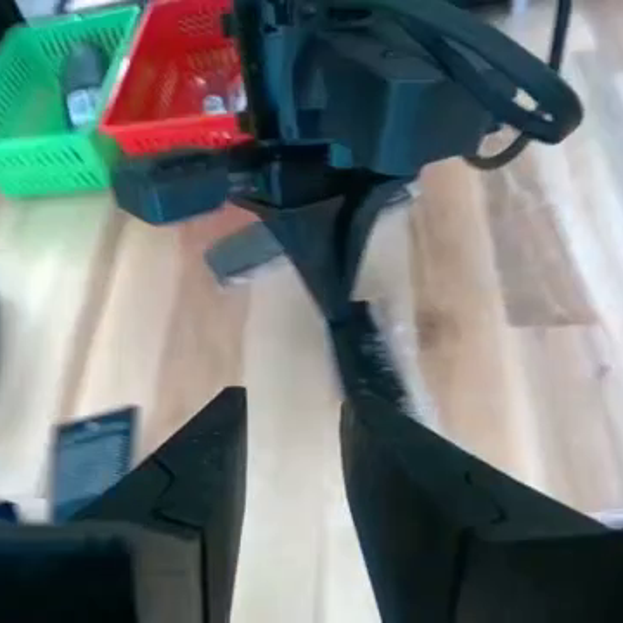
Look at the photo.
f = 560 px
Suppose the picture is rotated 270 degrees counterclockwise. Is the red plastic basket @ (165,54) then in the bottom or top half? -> Top
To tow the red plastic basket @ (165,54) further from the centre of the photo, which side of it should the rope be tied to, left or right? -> Left
